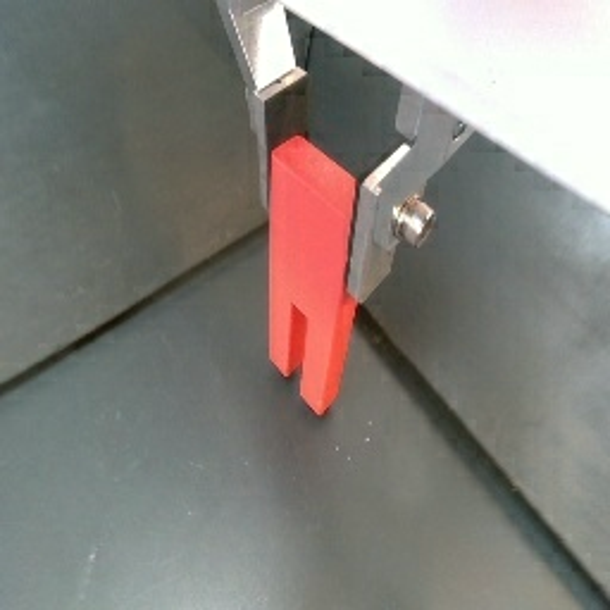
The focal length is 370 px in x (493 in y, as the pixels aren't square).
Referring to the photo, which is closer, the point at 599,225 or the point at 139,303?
the point at 599,225

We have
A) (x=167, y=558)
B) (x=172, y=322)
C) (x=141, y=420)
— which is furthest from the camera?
(x=172, y=322)

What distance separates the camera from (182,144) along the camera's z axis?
0.236 meters

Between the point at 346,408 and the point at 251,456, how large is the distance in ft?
0.185

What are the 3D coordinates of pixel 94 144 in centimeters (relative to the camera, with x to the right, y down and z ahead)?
(-11.7, -7.0, 21.2)

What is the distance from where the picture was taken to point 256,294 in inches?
9.71

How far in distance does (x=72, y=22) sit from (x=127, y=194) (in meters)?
0.073

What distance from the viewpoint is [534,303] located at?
18.4 centimetres

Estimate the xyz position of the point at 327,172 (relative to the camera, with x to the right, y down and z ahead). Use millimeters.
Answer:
(11, -36, 134)

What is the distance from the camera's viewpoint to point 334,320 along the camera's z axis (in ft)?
0.499

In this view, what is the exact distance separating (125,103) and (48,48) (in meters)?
0.040

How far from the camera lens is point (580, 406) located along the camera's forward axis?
0.171 meters

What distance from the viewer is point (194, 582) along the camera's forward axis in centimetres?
16.6

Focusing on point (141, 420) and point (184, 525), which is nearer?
point (184, 525)

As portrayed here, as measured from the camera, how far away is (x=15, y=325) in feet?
0.654

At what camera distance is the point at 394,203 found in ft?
0.375

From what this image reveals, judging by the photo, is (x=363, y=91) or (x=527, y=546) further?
(x=363, y=91)

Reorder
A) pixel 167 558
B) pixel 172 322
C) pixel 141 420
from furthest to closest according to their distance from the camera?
pixel 172 322 → pixel 141 420 → pixel 167 558

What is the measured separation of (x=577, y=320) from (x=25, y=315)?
0.926 ft

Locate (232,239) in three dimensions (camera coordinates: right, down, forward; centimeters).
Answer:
(-4.5, -3.5, 25.7)

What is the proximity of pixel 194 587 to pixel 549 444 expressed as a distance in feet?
0.565

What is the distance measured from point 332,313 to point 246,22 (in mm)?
83

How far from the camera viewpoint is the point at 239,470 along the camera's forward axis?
0.627 feet
